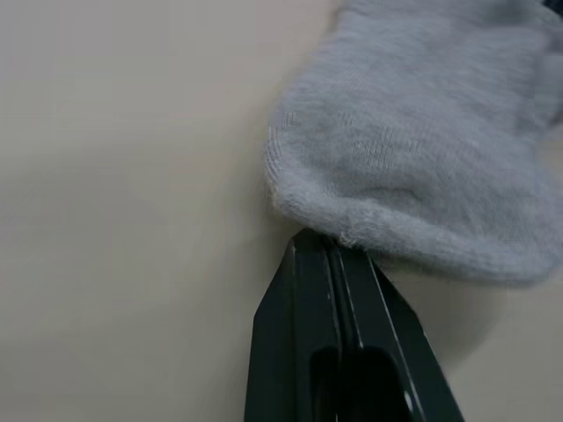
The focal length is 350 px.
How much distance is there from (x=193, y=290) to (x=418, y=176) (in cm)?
6.5

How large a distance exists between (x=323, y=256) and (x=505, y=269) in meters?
0.04

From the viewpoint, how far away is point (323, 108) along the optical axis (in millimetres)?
94

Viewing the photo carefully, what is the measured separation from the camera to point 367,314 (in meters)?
0.06

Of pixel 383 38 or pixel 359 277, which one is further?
pixel 383 38

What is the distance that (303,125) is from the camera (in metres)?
0.09

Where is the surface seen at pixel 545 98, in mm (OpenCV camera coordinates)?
(84, -35, 109)

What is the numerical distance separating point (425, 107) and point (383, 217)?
0.144 ft

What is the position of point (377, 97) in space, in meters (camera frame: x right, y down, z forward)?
(0.027, -0.032, 0.098)

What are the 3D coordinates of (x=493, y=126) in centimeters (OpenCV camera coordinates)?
(6.2, -2.5, 10.1)

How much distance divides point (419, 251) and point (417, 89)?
5.7 centimetres

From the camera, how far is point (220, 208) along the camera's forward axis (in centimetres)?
10.2

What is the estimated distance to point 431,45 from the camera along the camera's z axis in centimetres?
11.7

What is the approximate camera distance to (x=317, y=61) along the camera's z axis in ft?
0.35

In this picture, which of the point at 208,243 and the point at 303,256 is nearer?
the point at 303,256

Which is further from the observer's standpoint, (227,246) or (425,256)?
(227,246)

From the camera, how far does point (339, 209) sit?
7.3cm

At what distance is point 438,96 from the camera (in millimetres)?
103

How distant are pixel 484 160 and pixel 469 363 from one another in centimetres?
5.1

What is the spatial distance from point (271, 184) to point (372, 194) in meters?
0.03

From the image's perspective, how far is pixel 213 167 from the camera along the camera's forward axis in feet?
0.35
